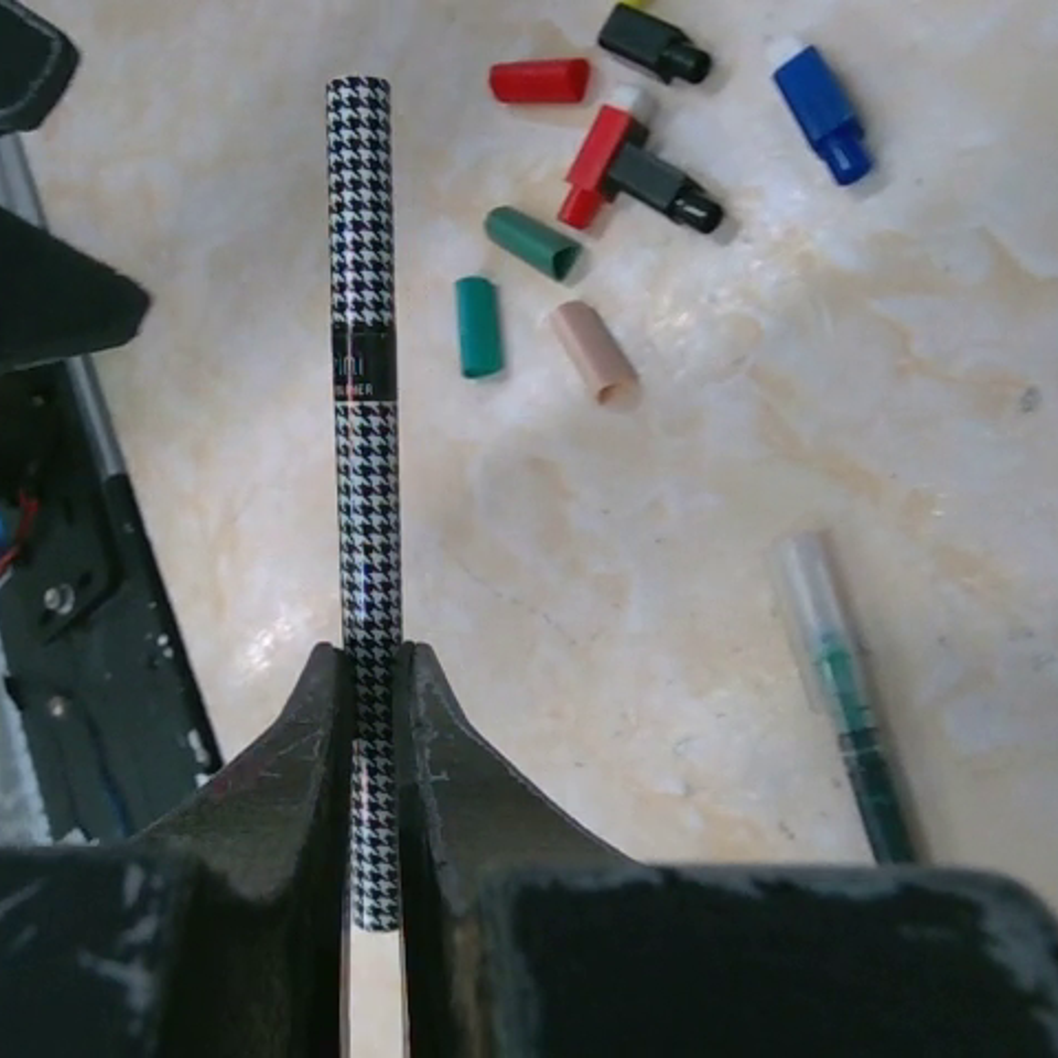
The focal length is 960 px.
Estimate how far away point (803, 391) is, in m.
0.242
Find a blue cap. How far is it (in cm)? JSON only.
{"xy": [807, 78], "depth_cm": 23.2}
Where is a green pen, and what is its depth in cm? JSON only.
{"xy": [807, 585], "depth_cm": 23.9}
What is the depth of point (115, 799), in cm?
41.0
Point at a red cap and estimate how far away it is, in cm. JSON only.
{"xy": [541, 78], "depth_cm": 28.6}
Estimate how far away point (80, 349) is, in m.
0.198
